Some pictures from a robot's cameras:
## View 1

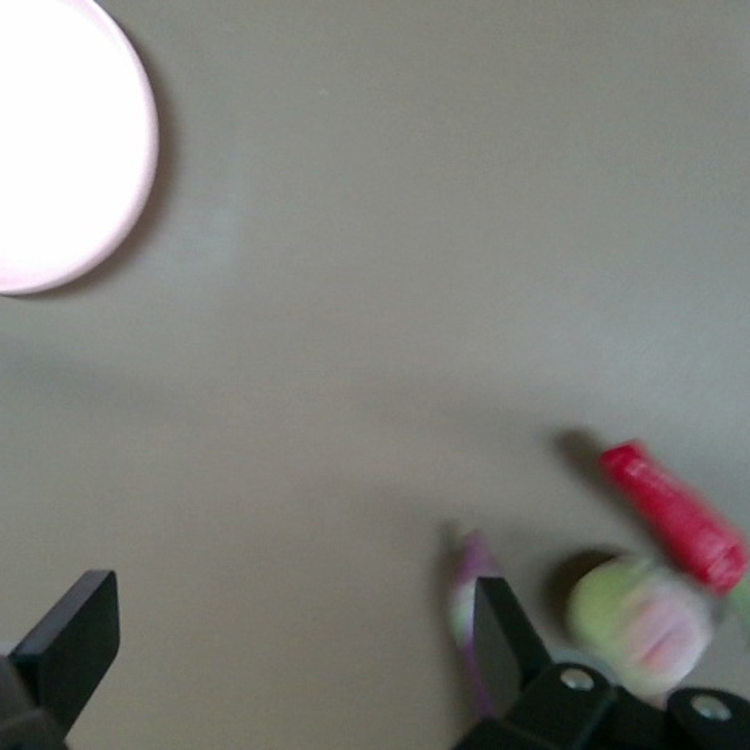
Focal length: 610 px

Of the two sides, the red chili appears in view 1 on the right.
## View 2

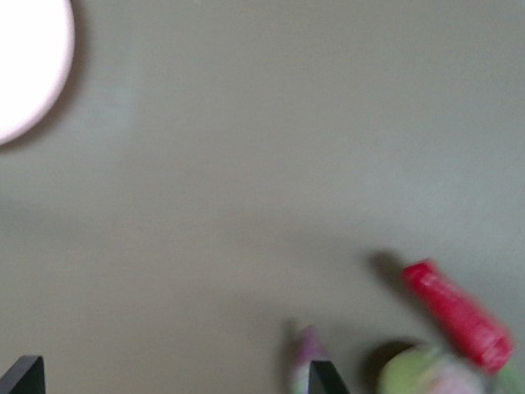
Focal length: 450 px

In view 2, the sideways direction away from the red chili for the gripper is left.
